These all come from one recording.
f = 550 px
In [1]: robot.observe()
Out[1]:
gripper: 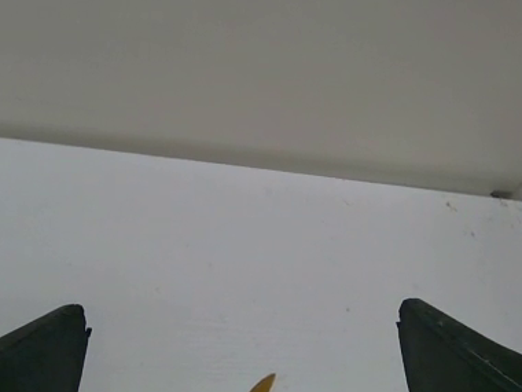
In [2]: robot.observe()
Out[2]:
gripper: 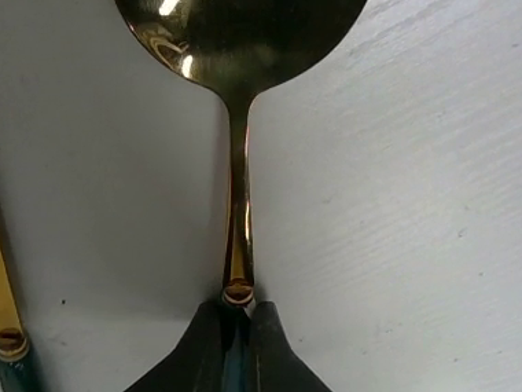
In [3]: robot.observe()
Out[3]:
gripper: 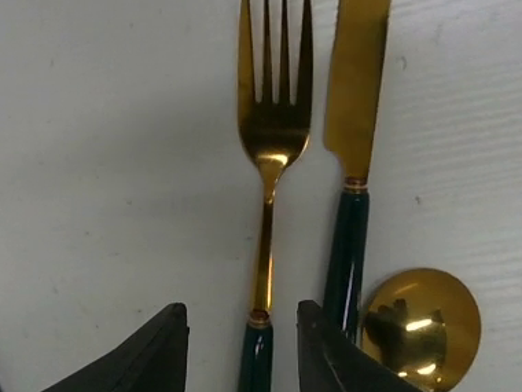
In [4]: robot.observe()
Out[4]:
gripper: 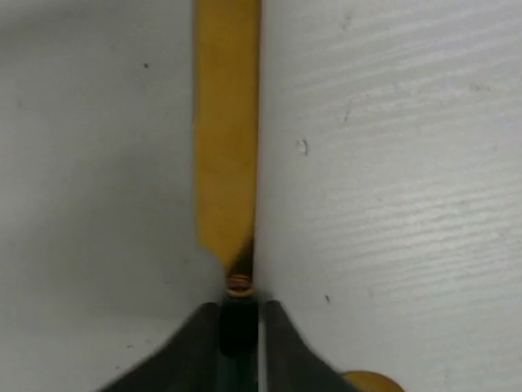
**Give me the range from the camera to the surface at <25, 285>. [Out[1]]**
about 434 millimeters

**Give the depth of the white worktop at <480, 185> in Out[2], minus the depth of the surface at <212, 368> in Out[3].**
-73 millimeters

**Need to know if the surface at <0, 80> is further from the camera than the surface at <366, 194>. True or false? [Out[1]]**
false

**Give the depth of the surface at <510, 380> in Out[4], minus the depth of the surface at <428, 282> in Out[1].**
-377 millimeters

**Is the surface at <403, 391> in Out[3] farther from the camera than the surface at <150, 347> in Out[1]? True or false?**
false

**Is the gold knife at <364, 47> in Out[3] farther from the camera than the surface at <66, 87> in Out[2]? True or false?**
true

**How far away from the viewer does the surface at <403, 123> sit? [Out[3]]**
about 172 millimeters

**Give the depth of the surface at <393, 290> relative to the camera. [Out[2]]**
about 156 millimeters

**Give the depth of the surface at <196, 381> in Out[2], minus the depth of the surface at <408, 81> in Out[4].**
-42 millimeters

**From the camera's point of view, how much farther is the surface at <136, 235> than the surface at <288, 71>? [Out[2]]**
about 24 millimeters

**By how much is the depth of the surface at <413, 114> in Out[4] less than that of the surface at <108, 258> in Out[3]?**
67 millimeters

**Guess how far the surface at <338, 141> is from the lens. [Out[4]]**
about 134 millimeters

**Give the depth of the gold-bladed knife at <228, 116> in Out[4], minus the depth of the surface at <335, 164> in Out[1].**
-479 millimeters

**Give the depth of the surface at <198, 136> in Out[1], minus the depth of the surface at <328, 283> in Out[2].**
414 millimeters

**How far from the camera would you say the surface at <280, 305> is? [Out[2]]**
about 152 millimeters

